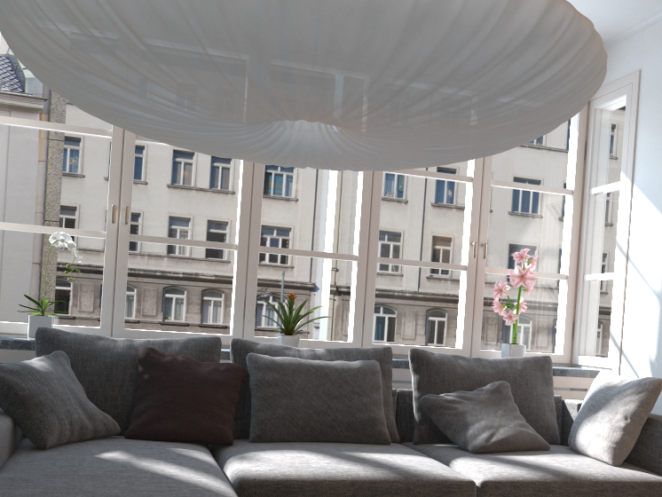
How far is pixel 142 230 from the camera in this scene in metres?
59.3

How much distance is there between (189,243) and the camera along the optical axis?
4296 mm

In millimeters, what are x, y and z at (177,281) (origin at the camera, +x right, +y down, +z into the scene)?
(-11343, 2510, 58769)

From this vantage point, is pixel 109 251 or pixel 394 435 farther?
pixel 109 251

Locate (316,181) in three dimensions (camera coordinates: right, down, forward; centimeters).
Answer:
(-105, -485, 5860)

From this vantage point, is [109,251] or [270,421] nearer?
[270,421]

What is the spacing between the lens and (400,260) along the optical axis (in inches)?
181

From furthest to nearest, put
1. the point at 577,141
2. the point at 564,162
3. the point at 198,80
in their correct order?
the point at 564,162
the point at 577,141
the point at 198,80

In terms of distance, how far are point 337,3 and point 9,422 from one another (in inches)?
85.9

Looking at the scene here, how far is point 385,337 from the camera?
177ft

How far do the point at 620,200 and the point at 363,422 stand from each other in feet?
6.96

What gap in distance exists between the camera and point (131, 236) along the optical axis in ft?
13.9

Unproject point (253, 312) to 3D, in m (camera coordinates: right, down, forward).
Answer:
(-0.43, 0.36, 4.34)

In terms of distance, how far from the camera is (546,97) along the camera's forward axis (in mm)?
1787

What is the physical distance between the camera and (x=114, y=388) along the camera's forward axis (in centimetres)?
343

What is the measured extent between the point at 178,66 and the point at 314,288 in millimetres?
56164

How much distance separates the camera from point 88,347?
3.51m

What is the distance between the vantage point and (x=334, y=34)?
1.48 meters

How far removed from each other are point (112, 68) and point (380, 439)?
2.32 m

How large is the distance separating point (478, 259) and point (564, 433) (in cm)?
116

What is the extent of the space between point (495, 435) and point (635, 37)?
2.53 m

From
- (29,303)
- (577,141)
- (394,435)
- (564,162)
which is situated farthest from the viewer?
(29,303)

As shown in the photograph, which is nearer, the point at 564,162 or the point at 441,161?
the point at 441,161
